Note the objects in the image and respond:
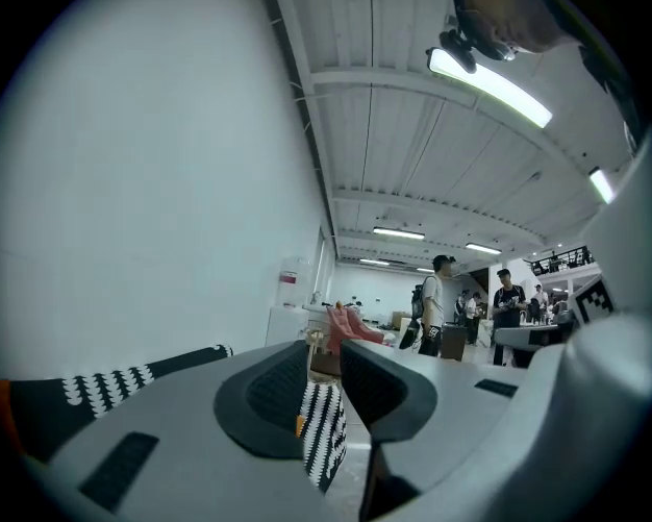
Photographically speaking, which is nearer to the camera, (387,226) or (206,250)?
(206,250)

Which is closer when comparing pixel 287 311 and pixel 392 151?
pixel 287 311

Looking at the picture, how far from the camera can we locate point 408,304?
14.708 ft

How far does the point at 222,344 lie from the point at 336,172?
2.54 m

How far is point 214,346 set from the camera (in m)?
0.64

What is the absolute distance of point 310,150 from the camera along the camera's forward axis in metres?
1.79

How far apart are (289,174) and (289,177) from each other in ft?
0.10

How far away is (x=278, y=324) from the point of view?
1232mm

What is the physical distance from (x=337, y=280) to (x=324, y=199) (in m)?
2.71

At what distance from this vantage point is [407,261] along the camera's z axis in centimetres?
447.6

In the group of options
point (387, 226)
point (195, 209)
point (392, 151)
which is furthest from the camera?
point (387, 226)

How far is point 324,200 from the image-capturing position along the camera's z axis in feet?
9.89

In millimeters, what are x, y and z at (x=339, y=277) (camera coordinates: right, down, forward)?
(413, 532, 4952)

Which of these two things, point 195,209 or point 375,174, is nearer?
point 195,209

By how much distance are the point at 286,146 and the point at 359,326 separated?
2363mm

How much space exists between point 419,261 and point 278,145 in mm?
4773

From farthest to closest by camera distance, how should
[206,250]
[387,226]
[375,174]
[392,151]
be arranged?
[387,226]
[375,174]
[392,151]
[206,250]

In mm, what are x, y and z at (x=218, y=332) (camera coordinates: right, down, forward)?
(-564, 375, 680)

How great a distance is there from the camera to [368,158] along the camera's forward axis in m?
1.91

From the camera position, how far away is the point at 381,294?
15.273 feet

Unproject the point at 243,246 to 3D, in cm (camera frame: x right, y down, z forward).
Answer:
(-48.7, -8.7, 85.9)

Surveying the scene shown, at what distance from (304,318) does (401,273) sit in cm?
425.9

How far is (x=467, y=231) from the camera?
296.5 centimetres
